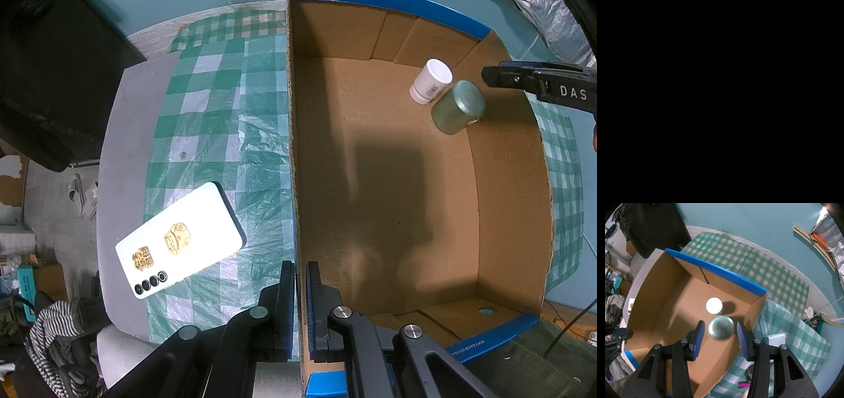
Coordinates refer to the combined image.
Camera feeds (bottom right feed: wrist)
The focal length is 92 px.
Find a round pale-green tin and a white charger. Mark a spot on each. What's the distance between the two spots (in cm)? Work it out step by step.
Round pale-green tin: at (721, 328), depth ≈ 15.5 cm
White charger: at (776, 340), depth ≈ 17.3 cm
Offset in the image plane ≈ 13.7 cm
Depth offset = 17.3 - 15.5 = 1.8 cm
Total distance = sqrt(offset in the image plane^2 + depth offset^2) = sqrt(13.7^2 + 1.8^2) = 13.8 cm
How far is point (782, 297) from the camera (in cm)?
54.7
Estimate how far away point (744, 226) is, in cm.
49.8
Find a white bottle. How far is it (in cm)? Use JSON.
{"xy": [714, 306], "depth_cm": 17.3}
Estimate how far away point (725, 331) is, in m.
0.154
